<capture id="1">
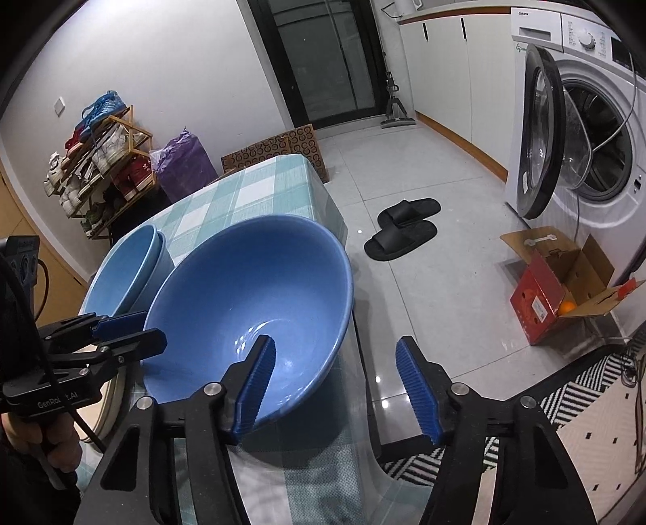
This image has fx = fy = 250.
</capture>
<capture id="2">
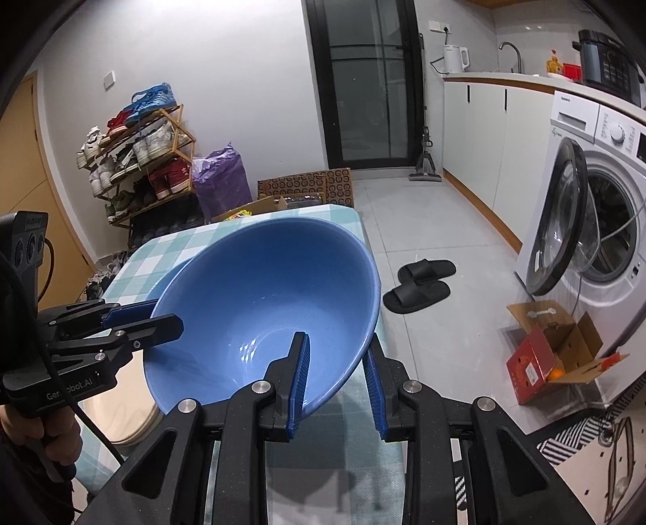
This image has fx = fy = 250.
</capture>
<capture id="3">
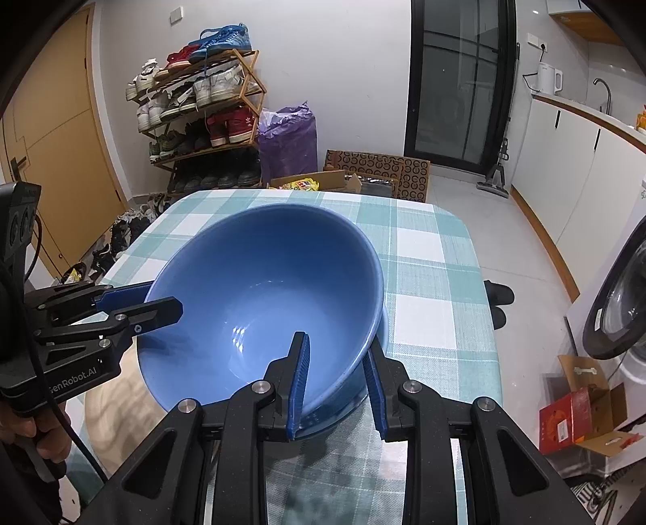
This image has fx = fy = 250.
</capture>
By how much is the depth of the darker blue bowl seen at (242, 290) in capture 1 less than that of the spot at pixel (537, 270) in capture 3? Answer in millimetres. 737 millimetres
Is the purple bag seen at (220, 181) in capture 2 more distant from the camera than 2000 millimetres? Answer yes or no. no
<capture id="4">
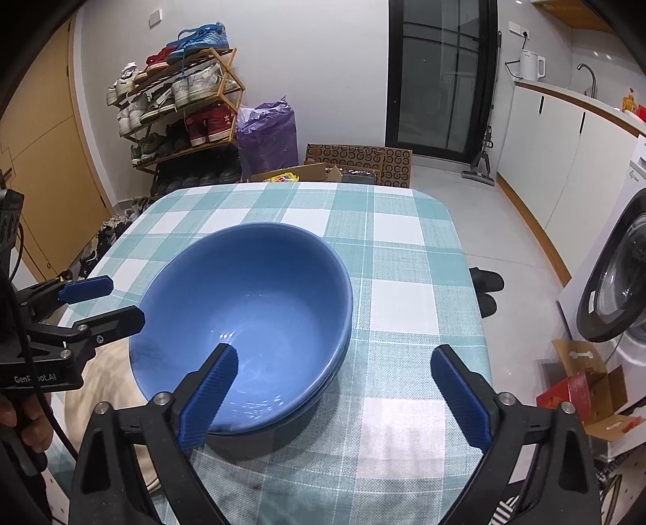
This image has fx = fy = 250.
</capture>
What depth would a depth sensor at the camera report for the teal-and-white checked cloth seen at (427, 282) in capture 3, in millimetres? 328 millimetres
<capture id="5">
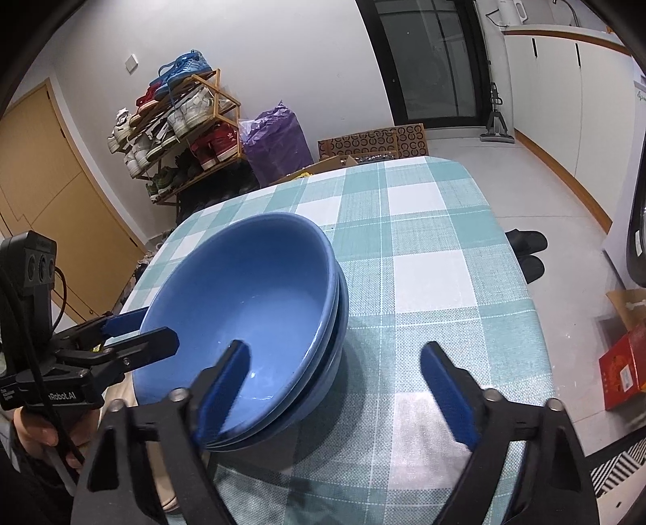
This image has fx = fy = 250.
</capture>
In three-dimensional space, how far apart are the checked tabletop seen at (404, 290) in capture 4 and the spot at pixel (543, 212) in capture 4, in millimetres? 1340 millimetres
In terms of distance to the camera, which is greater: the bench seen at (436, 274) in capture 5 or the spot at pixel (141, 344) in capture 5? the bench seen at (436, 274) in capture 5
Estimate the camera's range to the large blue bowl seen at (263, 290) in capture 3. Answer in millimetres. 216 millimetres
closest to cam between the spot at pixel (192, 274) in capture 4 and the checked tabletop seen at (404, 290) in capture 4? the spot at pixel (192, 274) in capture 4
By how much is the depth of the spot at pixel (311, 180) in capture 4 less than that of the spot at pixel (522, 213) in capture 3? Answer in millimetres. 407 millimetres
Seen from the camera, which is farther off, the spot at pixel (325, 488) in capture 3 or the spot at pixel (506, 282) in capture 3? the spot at pixel (506, 282) in capture 3
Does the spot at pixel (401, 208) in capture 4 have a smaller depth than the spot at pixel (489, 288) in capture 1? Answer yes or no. yes
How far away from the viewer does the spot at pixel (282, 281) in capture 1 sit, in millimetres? 214 millimetres
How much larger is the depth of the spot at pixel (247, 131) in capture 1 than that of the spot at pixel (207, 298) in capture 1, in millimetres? 806 millimetres
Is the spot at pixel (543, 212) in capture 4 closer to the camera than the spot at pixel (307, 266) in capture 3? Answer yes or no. no
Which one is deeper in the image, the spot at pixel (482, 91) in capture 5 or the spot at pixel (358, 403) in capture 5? the spot at pixel (482, 91) in capture 5
